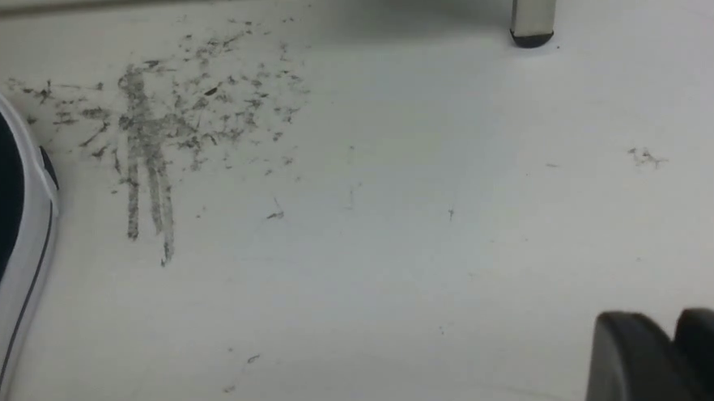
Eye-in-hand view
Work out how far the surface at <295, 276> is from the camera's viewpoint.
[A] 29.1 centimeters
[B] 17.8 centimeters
[A]
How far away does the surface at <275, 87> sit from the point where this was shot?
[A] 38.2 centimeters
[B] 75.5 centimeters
[A]
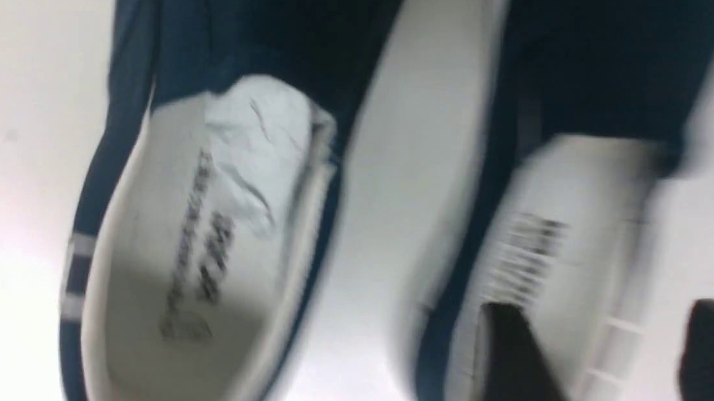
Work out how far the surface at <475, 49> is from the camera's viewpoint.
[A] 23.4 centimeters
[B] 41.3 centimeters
[A]
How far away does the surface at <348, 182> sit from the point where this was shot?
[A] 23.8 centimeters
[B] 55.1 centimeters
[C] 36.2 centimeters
[A]
